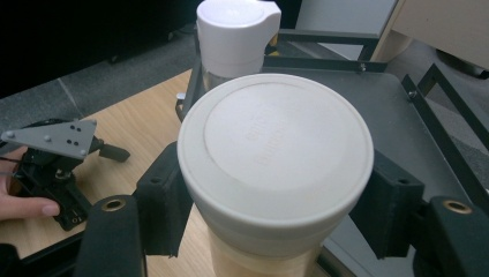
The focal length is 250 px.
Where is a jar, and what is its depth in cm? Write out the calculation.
Location: (277, 150)
Edge pixels: (183, 175), (369, 175)
Apparent size = 369 - 183 = 186 px
True size ~ 4.9 cm
Distance from the camera = focal length * true size / apparent size = 250 * 4.9 / 186 = 6.6 cm
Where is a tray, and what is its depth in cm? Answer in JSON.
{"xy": [398, 98], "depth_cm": 31.4}
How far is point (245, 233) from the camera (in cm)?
6.4
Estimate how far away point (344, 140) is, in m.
0.07
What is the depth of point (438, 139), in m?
0.26
